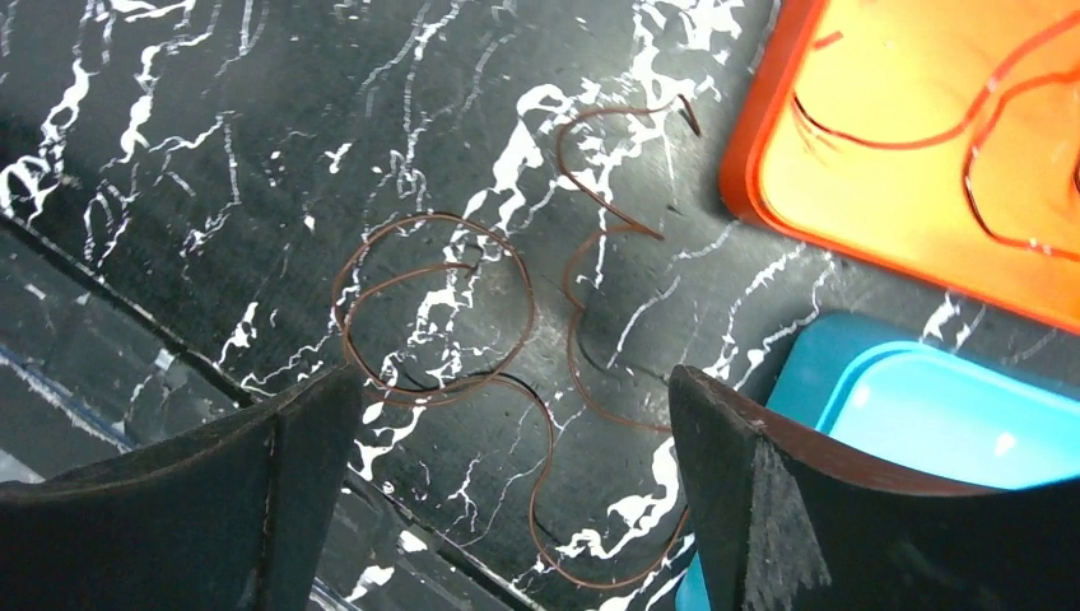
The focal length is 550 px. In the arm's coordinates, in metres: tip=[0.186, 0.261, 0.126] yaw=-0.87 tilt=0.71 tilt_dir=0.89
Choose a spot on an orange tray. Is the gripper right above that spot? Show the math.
Orange tray: pixel (887, 64)
Going straight down, the gripper lands at: (558, 306)
Error right in the image ≈ 0.133 m
Error up in the image ≈ 0.101 m
Image right, in the arm's axes = (cos(yaw), sin(yaw)) = (cos(-0.87), sin(-0.87)) = (0.645, -0.764)
Image up, in the arm's axes = (-sin(yaw), cos(yaw)) = (0.764, 0.645)
Move = error right × image right + error up × image up = 0.133 × (0.645, -0.764) + 0.101 × (0.764, 0.645) = (0.163, -0.036) m
New position = tip + move = (0.186, 0.261) + (0.163, -0.036) = (0.349, 0.225) m
Distance to move = √(0.163² + (-0.036)²) = 0.167 m
Lined up (within 0.02 m)? 0.167 ≥ 0.02, so no
